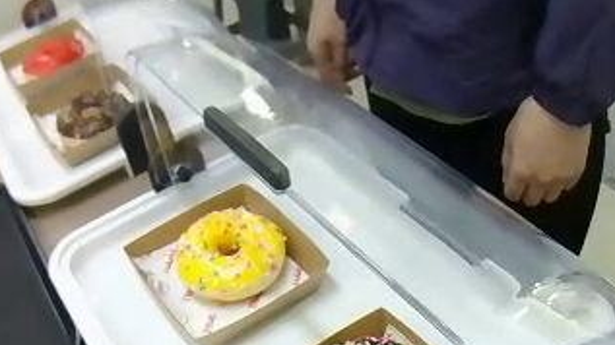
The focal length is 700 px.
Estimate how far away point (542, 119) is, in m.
0.70
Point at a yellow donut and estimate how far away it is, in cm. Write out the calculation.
Position in the image: (231, 254)
Endpoints: (177, 254), (284, 254)
Size in the image = 284 - 177 = 107 px
Physical size: about 9.1 cm
Distance = focal length * physical size / size in the image = 700 * 9.1 / 107 = 59.5 cm
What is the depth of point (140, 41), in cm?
60.7
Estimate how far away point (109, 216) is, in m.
0.64
